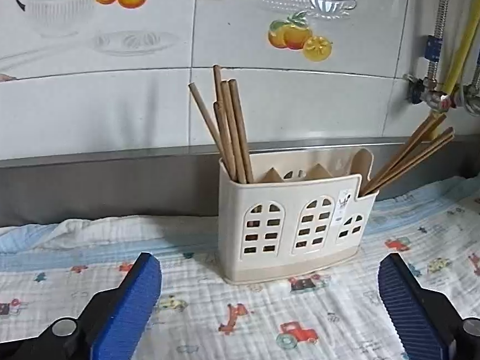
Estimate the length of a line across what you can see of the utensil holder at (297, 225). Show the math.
Real size ≈ 15.6 cm
Opposite edges: (292, 150), (301, 274)
Apparent size = √((301 − 292)² + (274 − 150)²) = 124 px
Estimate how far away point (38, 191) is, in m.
0.381
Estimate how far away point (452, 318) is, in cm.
7.5
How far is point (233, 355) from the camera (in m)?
0.301
